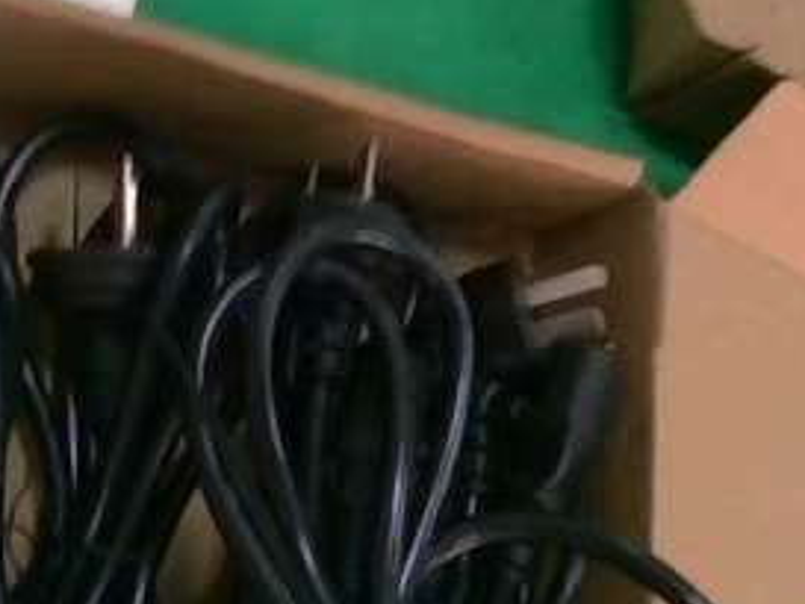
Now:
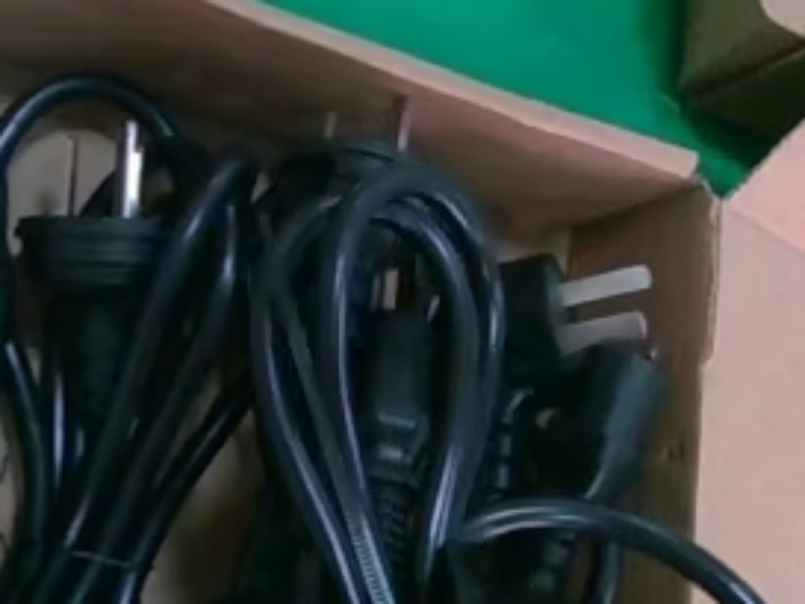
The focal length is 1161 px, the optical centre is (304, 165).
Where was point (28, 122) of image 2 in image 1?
[31, 162]
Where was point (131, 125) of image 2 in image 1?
[126, 159]
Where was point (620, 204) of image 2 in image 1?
[575, 211]
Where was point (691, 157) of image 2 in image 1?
[637, 165]
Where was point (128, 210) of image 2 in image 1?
[126, 238]
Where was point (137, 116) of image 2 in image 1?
[131, 152]
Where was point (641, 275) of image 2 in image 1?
[597, 274]
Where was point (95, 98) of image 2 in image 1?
[92, 138]
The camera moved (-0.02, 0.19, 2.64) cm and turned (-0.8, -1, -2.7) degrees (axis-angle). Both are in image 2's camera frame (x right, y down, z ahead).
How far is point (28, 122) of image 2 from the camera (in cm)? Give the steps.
In image 1: (31, 162)
Lens distortion: small
Corrected for the turn = (31, 162) rotated by (0.8, 1, 2.7) degrees = (53, 134)
Disparity in x = 53 − 28 = 25 px
Pixels from centre = 53 − 304 = -251 px
Depth = (focal length × move right − pixels from centre × move ahead) / disparity = (1161 × (-0.02) − (-251) × 2.64) / 25 = (-23.22 − (-662.64)) / 25 = 639.42 / 25 = 25.6 cm
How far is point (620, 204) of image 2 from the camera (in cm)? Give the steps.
In image 1: (575, 211)
Lens distortion: small
Corrected for the turn = (575, 211) rotated by (0.8, 1, 2.7) degrees = (594, 208)
Disparity in x = 594 − 620 = -26 px
Pixels from centre = 594 − 304 = 290 px
Depth = (focal length × move right − pixels from centre × move ahead) / disparity = (1161 × (-0.02) − 290 × 2.64) / (-26) = (-23.22 − 765.6) / (-26) = -788.82 / (-26) = 30.3 cm
